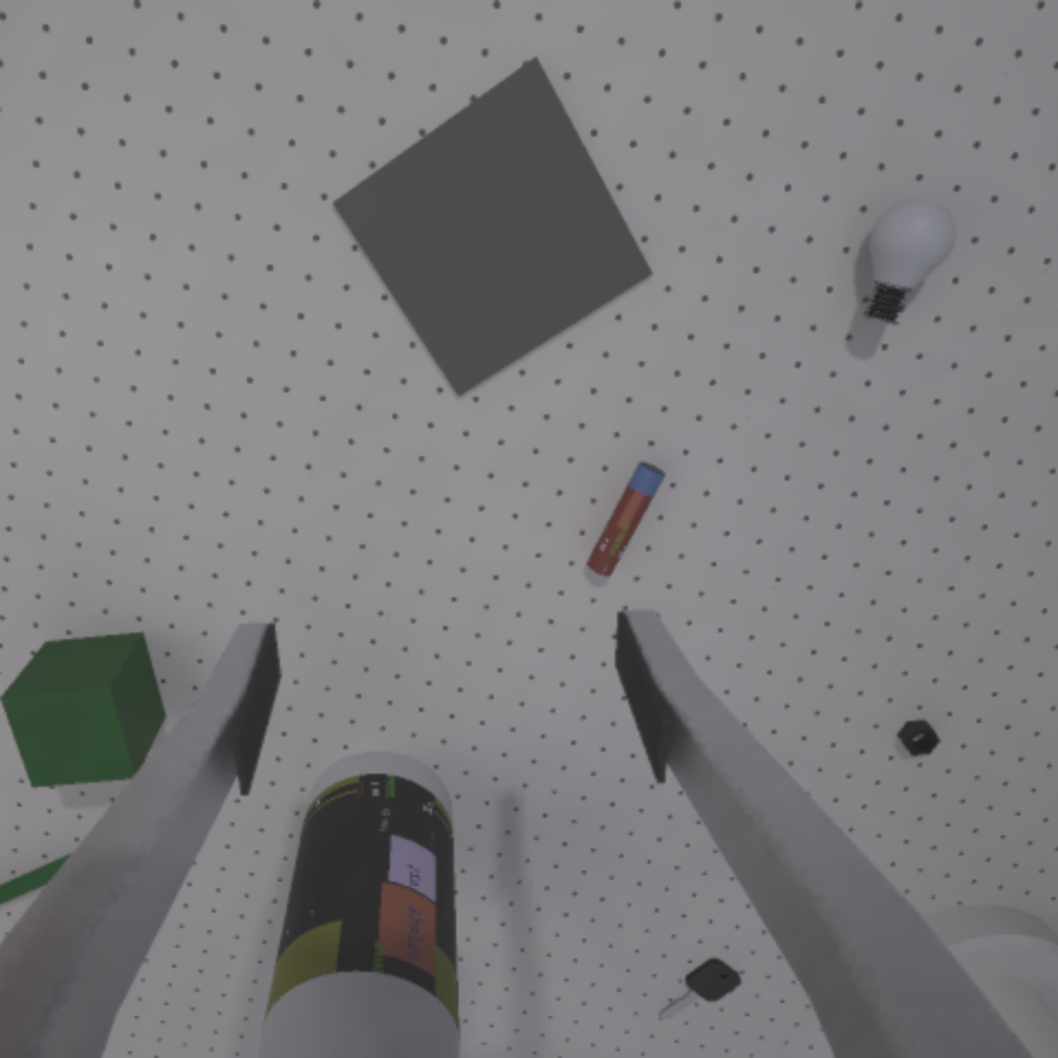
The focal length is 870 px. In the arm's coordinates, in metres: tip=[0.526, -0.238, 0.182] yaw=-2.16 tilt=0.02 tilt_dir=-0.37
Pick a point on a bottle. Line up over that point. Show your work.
Bottle: at (369, 920)
Going straight down, the gripper lands at: (440, 421)
Offset right in the image ≈ -0.029 m
Offset up in the image ≈ -0.144 m
Image right, in the arm's axes = (cos(yaw), sin(yaw)) = (cos(-2.16), sin(-2.16)) = (-0.556, -0.831)
Image up, in the arm's axes = (-sin(yaw), cos(yaw)) = (0.831, -0.556)
Move = offset right × image right + offset up × image up = -0.029 × (-0.556, -0.831) + (-0.144) × (0.831, -0.556) = (-0.104, 0.104) m
Target = tip + move = (0.526, -0.238) + (-0.104, 0.104) = (0.422, -0.134) m
Length of the move = √((-0.104)² + 0.104²) = 0.147 m
Lined up to begin with (within 0.02 m)? 0.147 ≥ 0.02, so no
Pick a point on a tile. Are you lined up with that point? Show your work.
Tile: at (494, 230)
Going straight down, the gripper lands at: (440, 421)
Offset right in the image ≈ 0.020 m
Offset up in the image ≈ 0.065 m
Image right, in the arm's axes = (cos(yaw), sin(yaw)) = (cos(-2.16), sin(-2.16)) = (-0.556, -0.831)
Image up, in the arm's axes = (-sin(yaw), cos(yaw)) = (0.831, -0.556)
Move = offset right × image right + offset up × image up = 0.020 × (-0.556, -0.831) + 0.065 × (0.831, -0.556) = (0.043, -0.053) m
Target = tip + move = (0.526, -0.238) + (0.043, -0.053) = (0.569, -0.291) m
Length of the move = √(0.043² + (-0.053)²) = 0.068 m
Lined up (within 0.02 m)? 0.068 ≥ 0.02, so no
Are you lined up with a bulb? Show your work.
Bulb: at (907, 252)
Going straight down, the gripper lands at: (440, 421)
Offset right in the image ≈ 0.146 m
Offset up in the image ≈ 0.055 m
Image right, in the arm's axes = (cos(yaw), sin(yaw)) = (cos(-2.16), sin(-2.16)) = (-0.556, -0.831)
Image up, in the arm's axes = (-sin(yaw), cos(yaw)) = (0.831, -0.556)
Move = offset right × image right + offset up × image up = 0.146 × (-0.556, -0.831) + 0.055 × (0.831, -0.556) = (-0.035, -0.152) m
Target = tip + move = (0.526, -0.238) + (-0.035, -0.152) = (0.491, -0.390) m
Length of the move = √((-0.035)² + (-0.152)²) = 0.156 m
Lined up (within 0.02 m)? 0.156 ≥ 0.02, so no
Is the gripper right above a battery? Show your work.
Battery: at (624, 519)
Going straight down, the gripper lands at: (440, 421)
Offset right in the image ≈ 0.066 m
Offset up in the image ≈ -0.036 m
Image right, in the arm's axes = (cos(yaw), sin(yaw)) = (cos(-2.16), sin(-2.16)) = (-0.556, -0.831)
Image up, in the arm's axes = (-sin(yaw), cos(yaw)) = (0.831, -0.556)
Move = offset right × image right + offset up × image up = 0.066 × (-0.556, -0.831) + (-0.036) × (0.831, -0.556) = (-0.067, -0.035) m
Target = tip + move = (0.526, -0.238) + (-0.067, -0.035) = (0.459, -0.273) m
Length of the move = √((-0.067)² + (-0.035)²) = 0.076 m
Lined up (within 0.02 m)? 0.076 ≥ 0.02, so no
